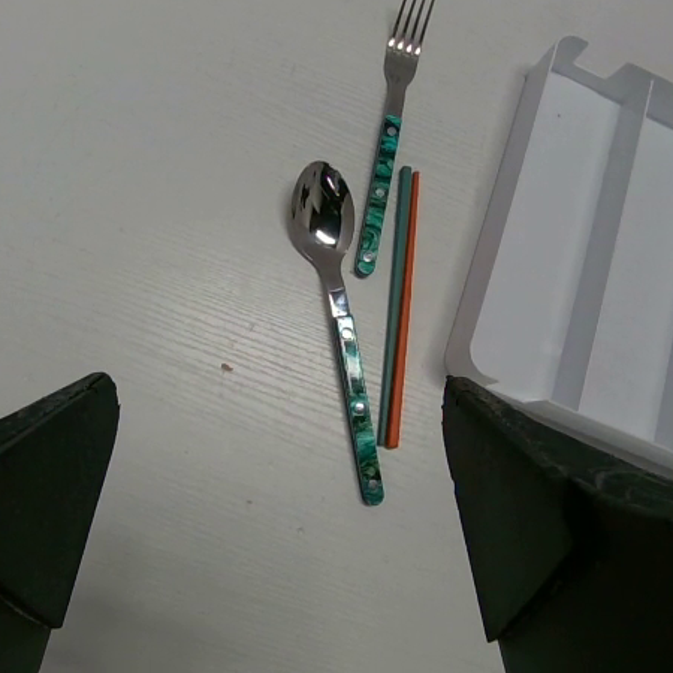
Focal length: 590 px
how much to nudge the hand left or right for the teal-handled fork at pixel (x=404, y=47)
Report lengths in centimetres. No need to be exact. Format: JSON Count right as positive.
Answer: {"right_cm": 8}
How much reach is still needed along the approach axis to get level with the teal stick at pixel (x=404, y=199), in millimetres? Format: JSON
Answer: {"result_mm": 236}
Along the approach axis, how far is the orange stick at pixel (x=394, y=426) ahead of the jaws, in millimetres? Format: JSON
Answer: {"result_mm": 98}
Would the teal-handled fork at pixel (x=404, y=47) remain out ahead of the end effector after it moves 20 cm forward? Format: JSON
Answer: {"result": true}
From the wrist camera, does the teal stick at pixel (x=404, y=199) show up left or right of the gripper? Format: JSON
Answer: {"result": "right"}
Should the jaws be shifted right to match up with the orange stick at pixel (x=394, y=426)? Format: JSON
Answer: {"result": true}
